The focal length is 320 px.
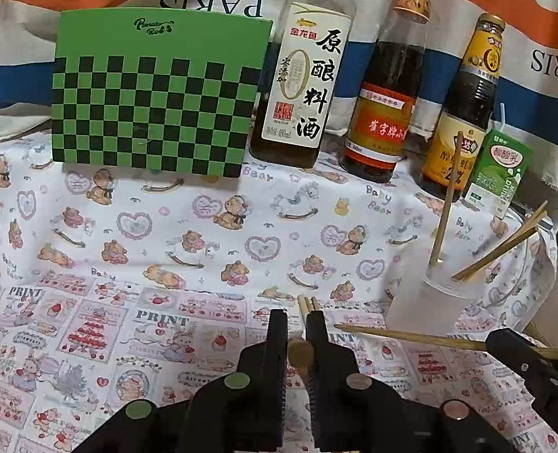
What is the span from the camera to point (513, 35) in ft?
0.914

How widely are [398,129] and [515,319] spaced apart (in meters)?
0.443

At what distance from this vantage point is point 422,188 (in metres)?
0.366

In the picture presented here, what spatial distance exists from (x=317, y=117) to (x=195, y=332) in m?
0.240

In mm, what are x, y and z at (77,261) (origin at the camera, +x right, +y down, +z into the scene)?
(-224, 37, 300)

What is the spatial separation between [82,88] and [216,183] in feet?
0.489

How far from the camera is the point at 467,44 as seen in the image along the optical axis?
0.285 m

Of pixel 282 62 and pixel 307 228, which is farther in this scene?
pixel 307 228

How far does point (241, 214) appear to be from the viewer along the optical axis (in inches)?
12.09

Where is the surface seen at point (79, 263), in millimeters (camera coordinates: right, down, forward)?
(-222, 39, 302)

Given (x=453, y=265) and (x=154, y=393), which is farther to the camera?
(x=453, y=265)

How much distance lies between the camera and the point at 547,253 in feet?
1.227

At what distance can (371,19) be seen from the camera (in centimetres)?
27.5

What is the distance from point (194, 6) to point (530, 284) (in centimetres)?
67.6

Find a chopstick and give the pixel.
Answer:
(300, 353)

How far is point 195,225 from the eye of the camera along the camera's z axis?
0.305m

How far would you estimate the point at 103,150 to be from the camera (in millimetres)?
232
